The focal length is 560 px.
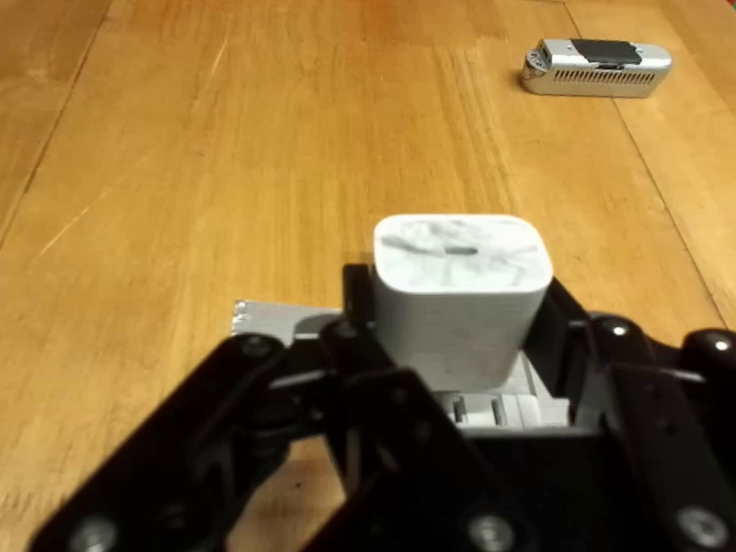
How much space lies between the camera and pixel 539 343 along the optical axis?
156 millimetres

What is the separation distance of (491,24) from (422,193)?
0.18 m

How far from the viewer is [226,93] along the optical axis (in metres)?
0.30

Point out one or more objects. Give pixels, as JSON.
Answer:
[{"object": "extension cord", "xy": [517, 412]}]

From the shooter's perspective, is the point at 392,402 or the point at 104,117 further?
the point at 104,117

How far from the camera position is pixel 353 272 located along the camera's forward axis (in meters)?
0.16

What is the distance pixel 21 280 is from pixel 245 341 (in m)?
0.15

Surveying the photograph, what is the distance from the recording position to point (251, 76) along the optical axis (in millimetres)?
316

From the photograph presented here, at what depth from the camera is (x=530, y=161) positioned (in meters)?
0.30

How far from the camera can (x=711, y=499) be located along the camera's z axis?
7.7cm

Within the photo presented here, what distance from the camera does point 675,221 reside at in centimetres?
28.9

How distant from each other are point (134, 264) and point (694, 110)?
0.34m

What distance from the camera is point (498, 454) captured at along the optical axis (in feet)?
0.31

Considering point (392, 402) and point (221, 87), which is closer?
point (392, 402)

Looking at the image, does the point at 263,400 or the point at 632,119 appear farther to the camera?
the point at 632,119

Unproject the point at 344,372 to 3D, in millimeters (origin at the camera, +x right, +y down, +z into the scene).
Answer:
(-5, 19, 109)

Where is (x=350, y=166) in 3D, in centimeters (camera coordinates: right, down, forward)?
(-0.9, -5.5, 28.1)

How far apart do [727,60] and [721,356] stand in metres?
0.37
